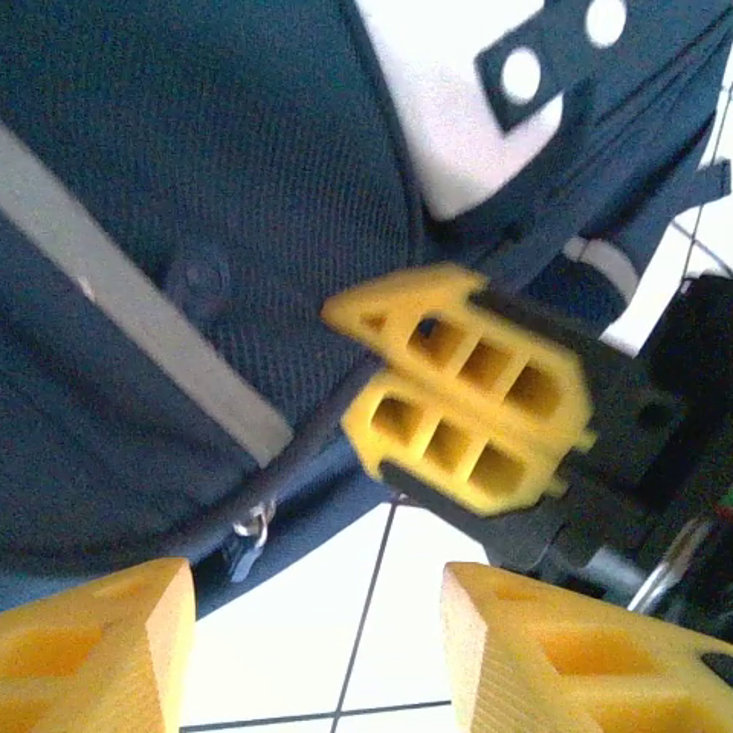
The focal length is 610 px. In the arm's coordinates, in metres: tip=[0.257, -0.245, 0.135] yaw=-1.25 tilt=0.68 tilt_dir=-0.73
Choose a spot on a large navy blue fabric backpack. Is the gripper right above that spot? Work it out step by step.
Large navy blue fabric backpack: pixel (96, 209)
Going straight down, the gripper lands at: (226, 527)
Error right in the picture ≈ -0.016 m
Error up in the picture ≈ 0.061 m
Picture right, in the arm's axes = (cos(yaw), sin(yaw)) = (cos(-1.25), sin(-1.25)) = (0.315, -0.949)
Picture up, in the arm's axes = (-sin(yaw), cos(yaw)) = (0.949, 0.315)
Move = error right × picture right + error up × picture up = -0.016 × (0.315, -0.949) + 0.061 × (0.949, 0.315) = (0.053, 0.034) m
Goal = tip + move = (0.257, -0.245) + (0.053, 0.034) = (0.310, -0.211) m
Length of the move = √(0.053² + 0.034²) = 0.063 m
Lined up (within 0.02 m)? 0.063 ≥ 0.02, so no
